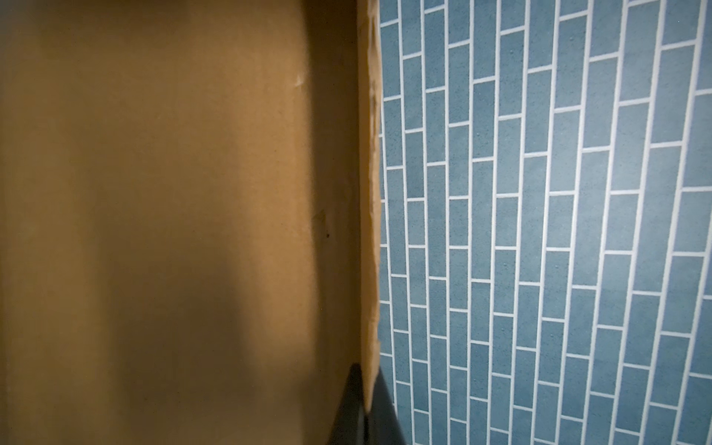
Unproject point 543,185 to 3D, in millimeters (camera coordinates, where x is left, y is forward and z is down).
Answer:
(-314, 436, -78)

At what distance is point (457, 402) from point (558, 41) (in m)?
0.665

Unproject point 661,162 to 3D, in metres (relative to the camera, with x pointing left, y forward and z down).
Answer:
(-0.451, 0.379, -0.101)

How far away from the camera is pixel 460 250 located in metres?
0.502

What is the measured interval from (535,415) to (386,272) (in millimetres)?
402

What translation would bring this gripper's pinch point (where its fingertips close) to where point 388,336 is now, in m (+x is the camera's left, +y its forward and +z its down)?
(-0.062, 0.498, 0.177)

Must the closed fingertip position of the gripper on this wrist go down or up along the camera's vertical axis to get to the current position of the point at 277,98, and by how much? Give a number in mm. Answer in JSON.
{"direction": "up", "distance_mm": 103}

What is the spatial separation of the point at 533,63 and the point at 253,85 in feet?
1.620

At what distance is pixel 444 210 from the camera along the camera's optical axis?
0.500 m

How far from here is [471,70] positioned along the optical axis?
0.444 m

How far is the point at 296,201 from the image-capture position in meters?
0.113

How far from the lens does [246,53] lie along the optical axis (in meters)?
0.101

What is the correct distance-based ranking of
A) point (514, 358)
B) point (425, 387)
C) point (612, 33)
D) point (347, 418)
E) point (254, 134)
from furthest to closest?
point (425, 387)
point (514, 358)
point (612, 33)
point (254, 134)
point (347, 418)

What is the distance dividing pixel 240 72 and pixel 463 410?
2.255 ft

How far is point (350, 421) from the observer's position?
67mm

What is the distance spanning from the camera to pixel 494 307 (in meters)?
0.499

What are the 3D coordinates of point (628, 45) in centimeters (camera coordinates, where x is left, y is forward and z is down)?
(-39.1, 37.0, -26.0)

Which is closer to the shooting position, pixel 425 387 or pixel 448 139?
pixel 448 139

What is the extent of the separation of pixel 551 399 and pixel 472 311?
0.704 feet

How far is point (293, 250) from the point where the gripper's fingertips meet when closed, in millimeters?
58

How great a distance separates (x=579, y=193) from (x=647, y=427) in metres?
0.417

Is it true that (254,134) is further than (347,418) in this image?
Yes

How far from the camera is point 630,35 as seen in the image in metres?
0.368

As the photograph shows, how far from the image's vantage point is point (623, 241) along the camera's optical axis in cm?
41.0

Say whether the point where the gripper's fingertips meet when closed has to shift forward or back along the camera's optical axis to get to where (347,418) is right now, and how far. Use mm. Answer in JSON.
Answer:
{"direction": "back", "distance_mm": 26}

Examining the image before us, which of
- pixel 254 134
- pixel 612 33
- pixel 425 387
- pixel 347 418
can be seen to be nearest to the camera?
pixel 347 418

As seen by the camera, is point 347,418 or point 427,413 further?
point 427,413
